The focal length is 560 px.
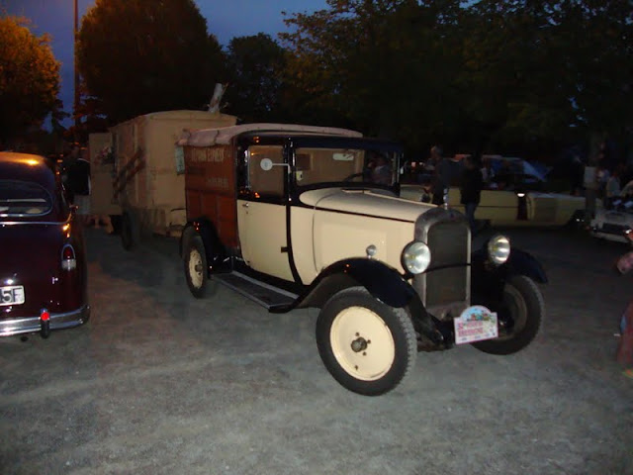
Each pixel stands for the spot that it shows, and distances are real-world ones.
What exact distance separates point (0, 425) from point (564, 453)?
3538 millimetres

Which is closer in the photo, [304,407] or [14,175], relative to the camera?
[304,407]

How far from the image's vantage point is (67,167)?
12188 millimetres

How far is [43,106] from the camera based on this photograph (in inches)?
1129

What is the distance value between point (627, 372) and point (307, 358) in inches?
105

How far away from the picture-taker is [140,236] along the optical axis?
975 cm

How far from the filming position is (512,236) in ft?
40.7

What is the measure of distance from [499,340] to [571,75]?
8.35m

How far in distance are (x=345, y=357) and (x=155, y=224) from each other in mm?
5884

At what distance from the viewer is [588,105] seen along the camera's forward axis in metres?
11.5

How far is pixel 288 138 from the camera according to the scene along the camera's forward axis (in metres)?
5.37

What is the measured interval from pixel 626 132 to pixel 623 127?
2.91 ft

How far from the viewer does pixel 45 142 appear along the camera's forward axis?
51.6m

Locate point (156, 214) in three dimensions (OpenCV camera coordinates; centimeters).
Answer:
(-265, -39, 938)

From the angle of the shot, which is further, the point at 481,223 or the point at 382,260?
the point at 481,223

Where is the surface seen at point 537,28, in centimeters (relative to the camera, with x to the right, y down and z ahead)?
(457, -432, 1167)

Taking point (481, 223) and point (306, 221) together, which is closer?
point (306, 221)

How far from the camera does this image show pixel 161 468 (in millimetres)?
3168

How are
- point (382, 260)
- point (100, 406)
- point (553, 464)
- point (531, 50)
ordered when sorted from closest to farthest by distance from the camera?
point (553, 464)
point (100, 406)
point (382, 260)
point (531, 50)

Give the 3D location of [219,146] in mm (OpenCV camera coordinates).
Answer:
(-1134, -1054, 6578)

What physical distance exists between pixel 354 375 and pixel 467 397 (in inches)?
33.2

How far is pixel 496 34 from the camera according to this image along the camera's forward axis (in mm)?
11938

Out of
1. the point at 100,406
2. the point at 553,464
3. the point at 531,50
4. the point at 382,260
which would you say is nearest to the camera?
the point at 553,464
